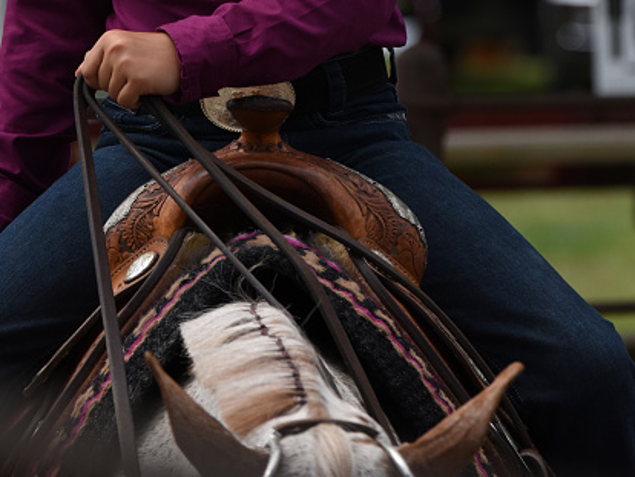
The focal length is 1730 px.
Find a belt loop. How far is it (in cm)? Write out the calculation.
Pixel: (335, 86)
Opposite edges: (332, 62), (338, 111)
Size in pixels = sqrt((338 - 332)**2 + (111 - 62)**2) = 49 px
Real size ~ 5.0 cm
Depth = focal length * real size / size in pixels = 1730 * 5.0 / 49 = 176.5 cm
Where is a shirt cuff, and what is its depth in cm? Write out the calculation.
Pixel: (203, 55)
Opposite edges: (198, 17), (206, 95)
Size in pixels = sqrt((206 - 198)**2 + (95 - 17)**2) = 78 px
Real size ~ 7.0 cm
Depth = focal length * real size / size in pixels = 1730 * 7.0 / 78 = 155.3 cm
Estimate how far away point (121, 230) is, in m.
1.610
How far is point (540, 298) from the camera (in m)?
1.695
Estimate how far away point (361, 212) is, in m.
1.588
